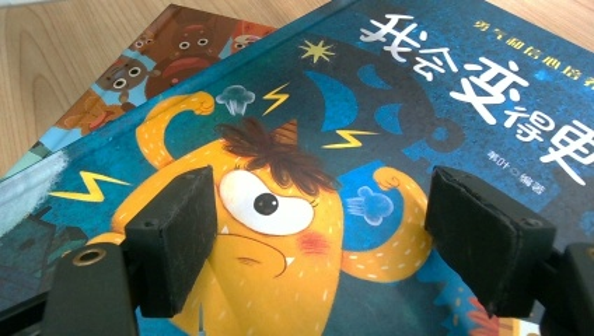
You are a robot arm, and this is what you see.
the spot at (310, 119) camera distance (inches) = 5.0
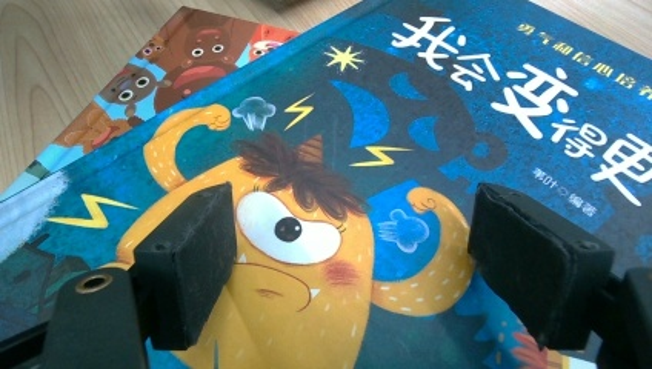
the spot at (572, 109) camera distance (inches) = 5.2
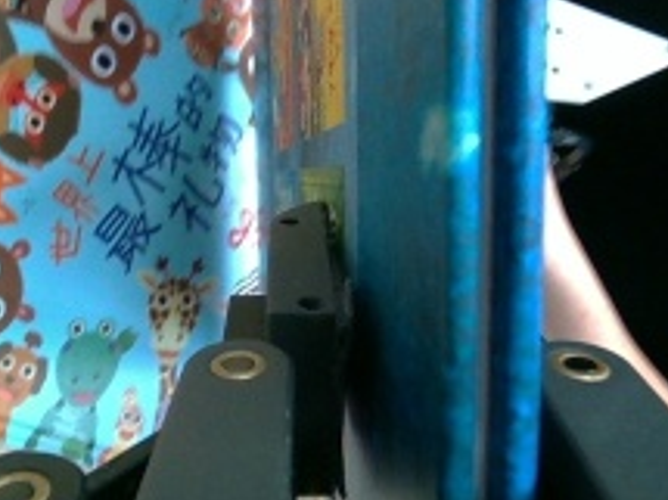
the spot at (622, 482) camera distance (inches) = 2.3
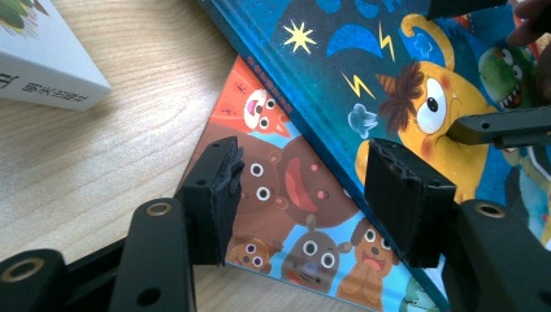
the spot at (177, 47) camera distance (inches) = 5.3
